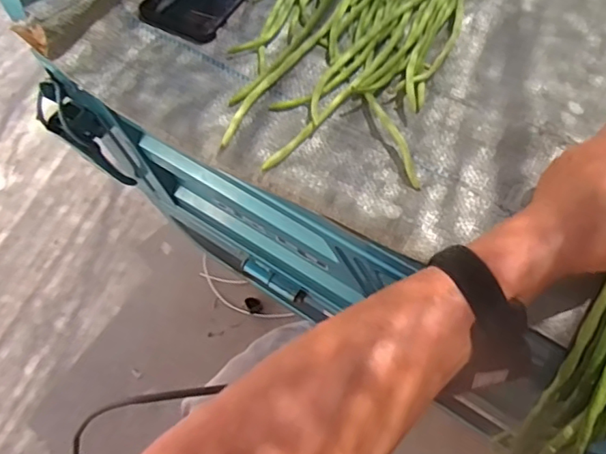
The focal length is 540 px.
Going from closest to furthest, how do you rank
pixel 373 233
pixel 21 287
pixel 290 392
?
pixel 290 392
pixel 373 233
pixel 21 287

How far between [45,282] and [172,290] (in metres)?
0.299

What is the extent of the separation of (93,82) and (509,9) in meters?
0.383

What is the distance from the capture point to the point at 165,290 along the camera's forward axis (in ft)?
4.339

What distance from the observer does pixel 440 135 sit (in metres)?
0.426

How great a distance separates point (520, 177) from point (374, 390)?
0.699ft

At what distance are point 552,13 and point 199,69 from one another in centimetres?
33.3

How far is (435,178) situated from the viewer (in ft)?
1.338

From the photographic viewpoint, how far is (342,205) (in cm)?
40.8

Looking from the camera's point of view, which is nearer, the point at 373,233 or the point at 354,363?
the point at 354,363

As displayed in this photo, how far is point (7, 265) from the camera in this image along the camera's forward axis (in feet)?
4.492

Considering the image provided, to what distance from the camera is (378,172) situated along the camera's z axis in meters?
0.417

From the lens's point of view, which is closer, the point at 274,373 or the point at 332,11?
the point at 274,373

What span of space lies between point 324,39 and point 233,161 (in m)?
0.144

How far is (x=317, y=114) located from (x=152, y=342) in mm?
985

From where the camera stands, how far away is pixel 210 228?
0.762m

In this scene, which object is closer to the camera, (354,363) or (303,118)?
(354,363)

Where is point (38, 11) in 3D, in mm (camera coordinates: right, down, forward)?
(-210, -175, 443)

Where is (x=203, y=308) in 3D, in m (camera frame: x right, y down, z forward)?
(-0.218, 0.177, 1.306)

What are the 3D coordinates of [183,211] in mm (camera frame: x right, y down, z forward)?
(-160, -25, 770)

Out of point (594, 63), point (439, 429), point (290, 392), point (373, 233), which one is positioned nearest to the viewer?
point (290, 392)

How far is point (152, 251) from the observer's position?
137.1 centimetres

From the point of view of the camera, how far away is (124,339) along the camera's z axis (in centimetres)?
129.8
